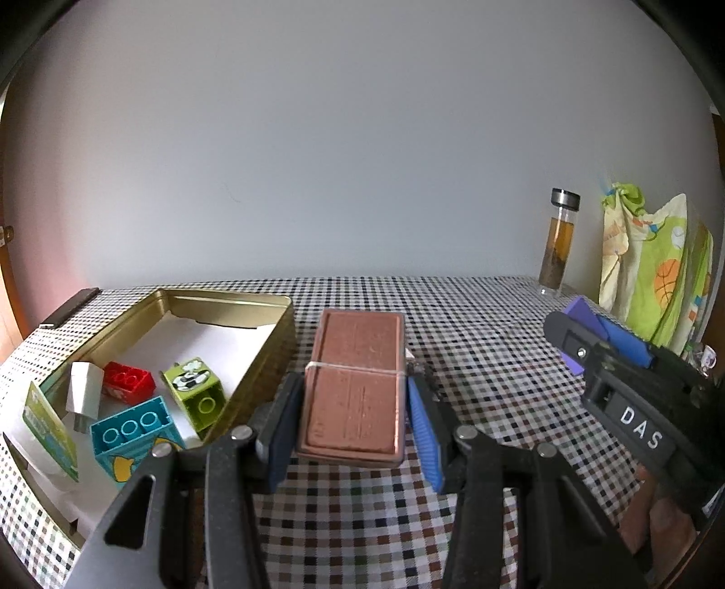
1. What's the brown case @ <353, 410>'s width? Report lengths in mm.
41 mm.
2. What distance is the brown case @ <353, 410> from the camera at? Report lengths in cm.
10.3 cm.
